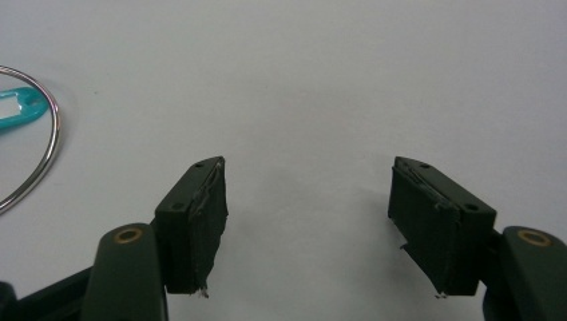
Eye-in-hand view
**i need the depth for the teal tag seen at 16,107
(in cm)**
About 14.7 cm

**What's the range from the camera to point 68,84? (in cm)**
About 16.0 cm

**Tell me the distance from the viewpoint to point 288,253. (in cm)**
About 10.9 cm

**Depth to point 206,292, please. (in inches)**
About 4.0 in

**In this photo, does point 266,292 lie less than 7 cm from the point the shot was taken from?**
No

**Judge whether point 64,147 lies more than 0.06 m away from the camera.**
Yes

